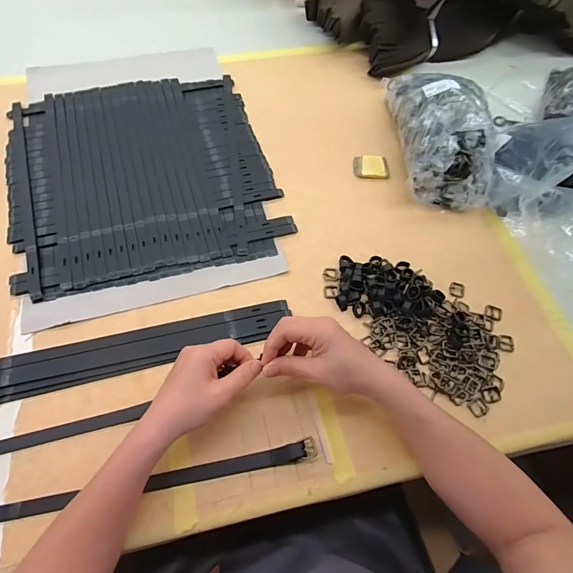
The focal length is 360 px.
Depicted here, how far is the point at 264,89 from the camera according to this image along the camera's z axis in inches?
27.30

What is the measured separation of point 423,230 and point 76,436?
21.83 inches

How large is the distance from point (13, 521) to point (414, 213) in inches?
25.53

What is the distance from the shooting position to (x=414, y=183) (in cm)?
56.2

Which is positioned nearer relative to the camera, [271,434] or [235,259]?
[271,434]

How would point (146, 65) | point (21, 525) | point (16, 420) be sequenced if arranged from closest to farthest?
point (21, 525)
point (16, 420)
point (146, 65)

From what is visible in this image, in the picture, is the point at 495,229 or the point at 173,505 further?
the point at 495,229

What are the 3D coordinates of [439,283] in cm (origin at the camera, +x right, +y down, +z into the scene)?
(22.0, -0.4, 53.5)

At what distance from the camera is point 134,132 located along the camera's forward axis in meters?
0.606

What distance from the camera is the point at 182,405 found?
1.141 feet

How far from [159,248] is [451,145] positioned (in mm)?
462

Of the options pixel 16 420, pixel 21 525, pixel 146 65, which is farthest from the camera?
pixel 146 65

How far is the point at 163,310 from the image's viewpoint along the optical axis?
0.481 metres

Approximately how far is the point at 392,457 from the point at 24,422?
1.415 feet

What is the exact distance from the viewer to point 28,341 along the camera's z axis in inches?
17.57

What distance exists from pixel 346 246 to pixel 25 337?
0.459 m

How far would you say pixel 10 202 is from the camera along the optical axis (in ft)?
1.735

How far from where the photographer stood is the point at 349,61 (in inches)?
29.58

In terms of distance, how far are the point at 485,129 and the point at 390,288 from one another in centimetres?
28.6

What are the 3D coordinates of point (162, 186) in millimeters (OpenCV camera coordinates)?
(-199, -159, 561)

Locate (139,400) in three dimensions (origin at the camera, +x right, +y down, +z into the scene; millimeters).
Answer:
(-180, 138, 430)

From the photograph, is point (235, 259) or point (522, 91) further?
point (522, 91)

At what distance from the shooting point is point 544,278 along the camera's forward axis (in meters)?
0.549
